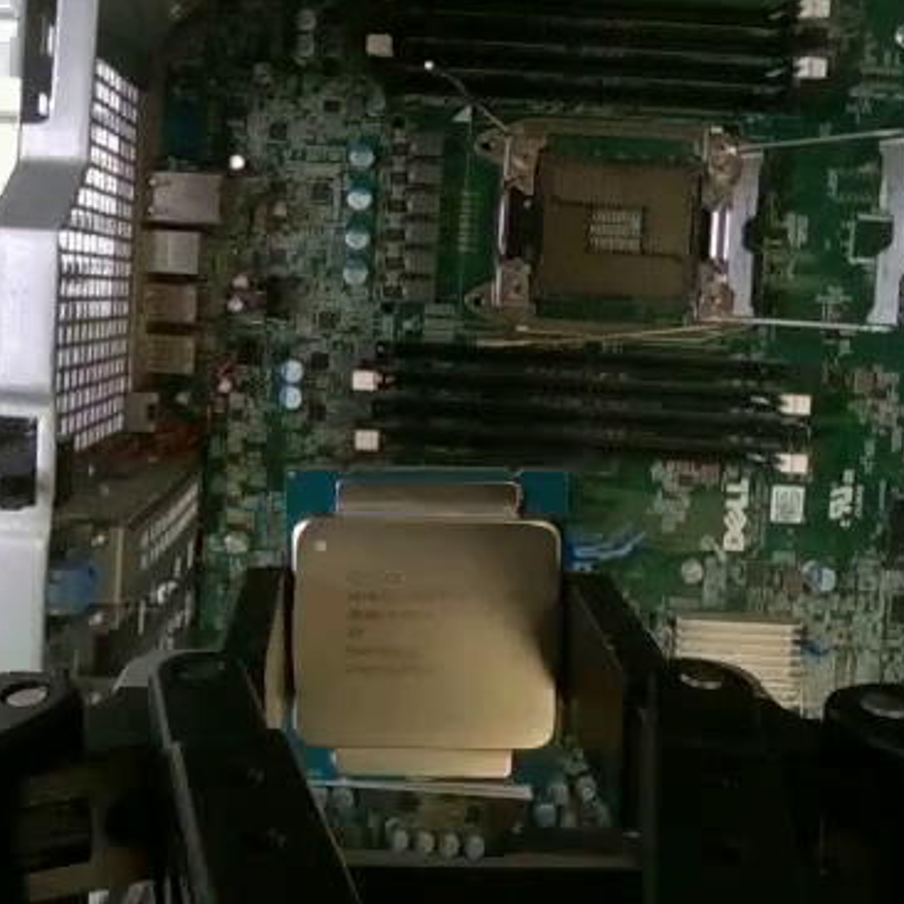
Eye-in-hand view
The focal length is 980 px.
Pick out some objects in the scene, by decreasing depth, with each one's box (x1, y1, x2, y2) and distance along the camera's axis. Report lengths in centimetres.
1. black memory slot: [375, 442, 768, 469], 35.2 cm
2. black memory slot: [375, 420, 773, 464], 35.1 cm
3. black memory slot: [373, 390, 810, 450], 34.3 cm
4. silver heatsink: [672, 613, 803, 711], 34.2 cm

